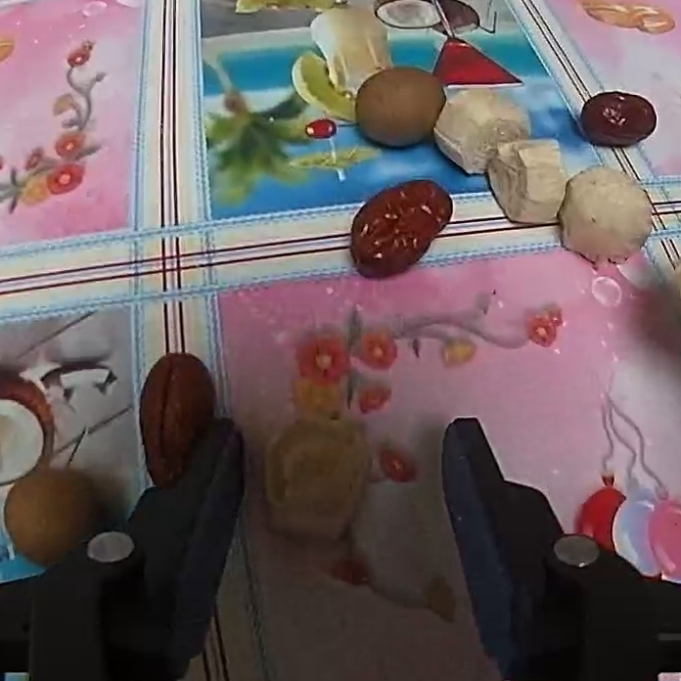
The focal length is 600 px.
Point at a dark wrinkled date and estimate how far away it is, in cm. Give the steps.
Location: (397, 221)
Edge pixels: (369, 198), (424, 253)
Span in the image = √((424 - 369)² + (253 - 198)²) = 78 px
Actual span ≈ 1.9 cm
Depth = focal length × actual span / span in the image = 600 × 1.9 / 78 = 14.6 cm
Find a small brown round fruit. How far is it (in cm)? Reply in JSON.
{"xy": [50, 508], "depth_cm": 9.9}
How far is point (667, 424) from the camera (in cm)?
13.5
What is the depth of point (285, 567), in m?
0.114
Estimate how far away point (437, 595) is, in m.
0.113
